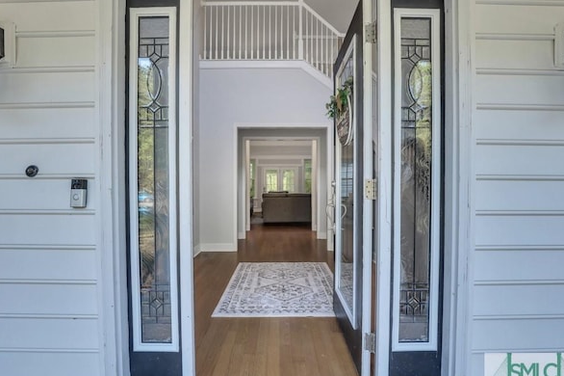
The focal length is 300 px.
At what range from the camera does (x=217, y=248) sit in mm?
5167

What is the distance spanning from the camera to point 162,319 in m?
1.55

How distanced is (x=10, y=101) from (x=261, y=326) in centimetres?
217

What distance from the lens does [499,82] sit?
145cm

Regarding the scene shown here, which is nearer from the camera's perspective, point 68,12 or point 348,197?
point 68,12

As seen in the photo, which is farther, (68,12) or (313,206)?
(313,206)

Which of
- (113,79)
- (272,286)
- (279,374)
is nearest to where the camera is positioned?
(113,79)

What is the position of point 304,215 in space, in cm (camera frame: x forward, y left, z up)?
(842, -63, -78)

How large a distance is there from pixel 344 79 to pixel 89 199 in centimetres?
184

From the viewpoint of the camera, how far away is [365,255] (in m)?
1.60

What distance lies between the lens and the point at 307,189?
12873mm

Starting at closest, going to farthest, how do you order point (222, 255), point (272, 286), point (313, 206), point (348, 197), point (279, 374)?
1. point (279, 374)
2. point (348, 197)
3. point (272, 286)
4. point (222, 255)
5. point (313, 206)

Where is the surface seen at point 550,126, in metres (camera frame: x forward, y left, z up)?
(1.46, -1.29, 0.29)

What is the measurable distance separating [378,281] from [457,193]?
1.89 ft

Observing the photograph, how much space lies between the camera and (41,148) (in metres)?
1.45

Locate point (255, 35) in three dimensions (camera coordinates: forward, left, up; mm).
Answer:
(6468, 583, 3328)

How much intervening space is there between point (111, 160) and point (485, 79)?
72.9 inches

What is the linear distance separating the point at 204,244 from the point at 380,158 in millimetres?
4240

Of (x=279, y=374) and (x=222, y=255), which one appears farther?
(x=222, y=255)

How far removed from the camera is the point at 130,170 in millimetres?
1522

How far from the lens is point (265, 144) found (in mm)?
12243

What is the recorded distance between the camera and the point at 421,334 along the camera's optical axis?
5.14ft

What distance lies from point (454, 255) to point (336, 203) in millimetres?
1110
